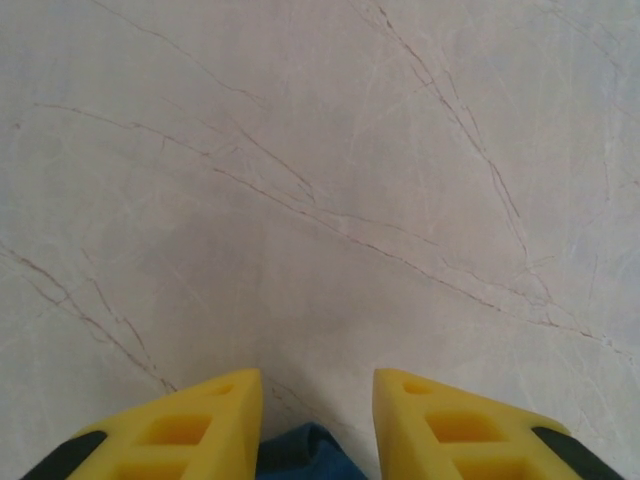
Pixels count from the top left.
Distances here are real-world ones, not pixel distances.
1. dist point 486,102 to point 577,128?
Approximately 3.6 cm
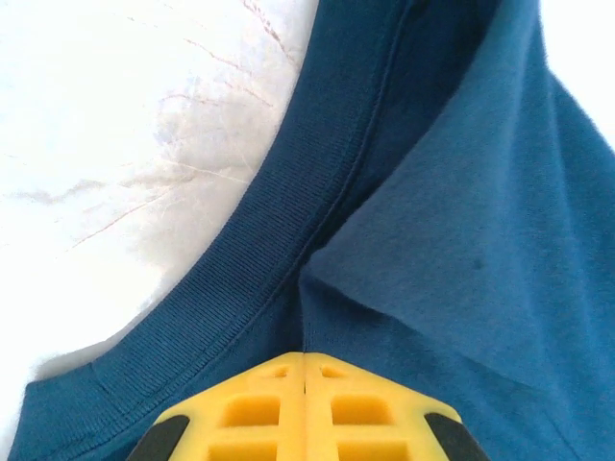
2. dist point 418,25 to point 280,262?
Approximately 7.6 cm
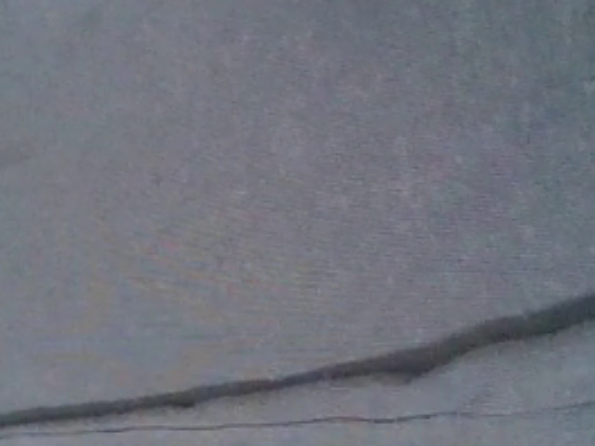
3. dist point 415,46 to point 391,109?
Approximately 1.3 cm
